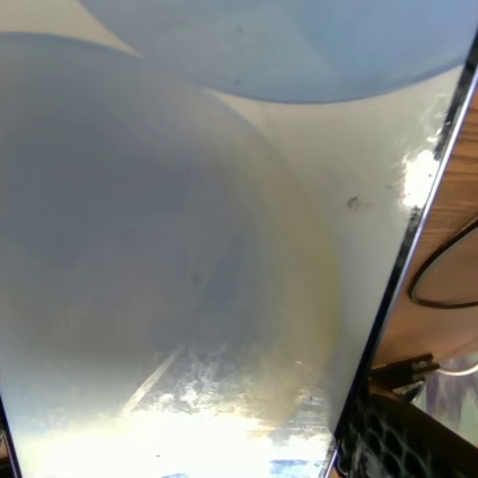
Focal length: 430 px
fingertip-to-phone lateral offset	right by 0.1 in
lens-to-phone distance	2.5 in
the phone vertical offset from gripper line, gripper frame	up by 2.2 in
